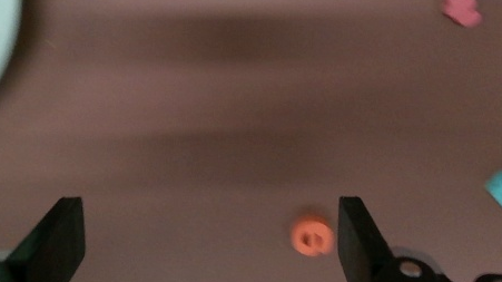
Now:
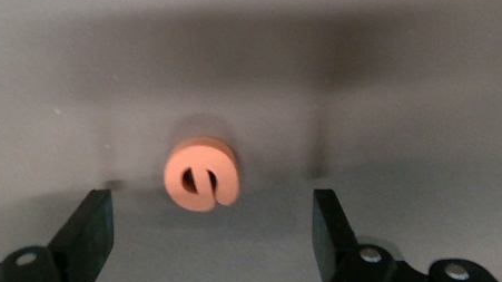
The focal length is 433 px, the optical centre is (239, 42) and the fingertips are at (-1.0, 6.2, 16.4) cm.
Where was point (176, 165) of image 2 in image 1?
[298, 231]
